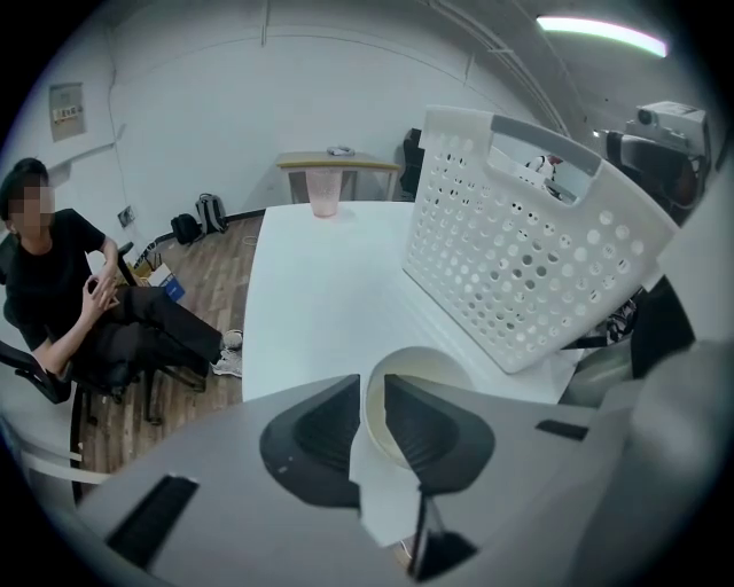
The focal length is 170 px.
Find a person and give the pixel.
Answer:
(69, 287)

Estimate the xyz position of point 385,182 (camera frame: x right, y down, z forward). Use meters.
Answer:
(0.223, -1.633, 2.317)

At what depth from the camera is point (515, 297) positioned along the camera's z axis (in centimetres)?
14.1

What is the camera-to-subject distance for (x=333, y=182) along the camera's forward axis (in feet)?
1.06

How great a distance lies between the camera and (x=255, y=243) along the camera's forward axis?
1.55 meters

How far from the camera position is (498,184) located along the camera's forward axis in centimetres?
11.4

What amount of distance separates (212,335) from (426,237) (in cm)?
107.0

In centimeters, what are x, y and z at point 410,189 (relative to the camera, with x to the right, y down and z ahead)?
(52.9, -139.3, 211.2)

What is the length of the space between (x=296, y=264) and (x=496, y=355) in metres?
0.31

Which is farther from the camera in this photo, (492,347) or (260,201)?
(260,201)

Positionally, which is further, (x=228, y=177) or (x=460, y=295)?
(x=228, y=177)

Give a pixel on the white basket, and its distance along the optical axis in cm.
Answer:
[517,265], 12.9 cm

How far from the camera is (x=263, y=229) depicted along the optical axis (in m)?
0.31

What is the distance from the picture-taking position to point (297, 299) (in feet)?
0.70

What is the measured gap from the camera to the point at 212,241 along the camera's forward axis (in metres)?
1.51

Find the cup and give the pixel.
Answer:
[415,359]

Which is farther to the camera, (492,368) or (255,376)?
(492,368)

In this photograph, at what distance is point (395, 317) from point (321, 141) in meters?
2.38

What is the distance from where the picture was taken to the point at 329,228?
1.123ft

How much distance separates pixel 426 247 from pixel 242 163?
94.80 inches
